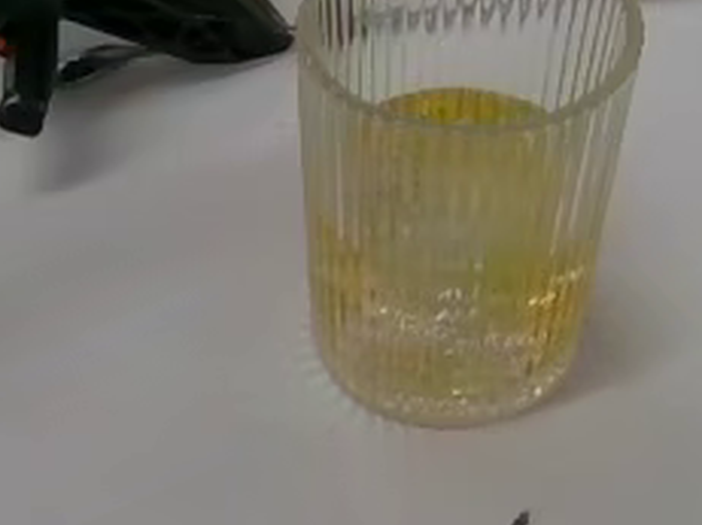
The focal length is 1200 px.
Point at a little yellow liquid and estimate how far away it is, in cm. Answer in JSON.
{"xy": [451, 235], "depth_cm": 23.9}
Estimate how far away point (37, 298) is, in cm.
31.5
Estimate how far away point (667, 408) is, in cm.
28.2
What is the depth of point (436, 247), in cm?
24.3
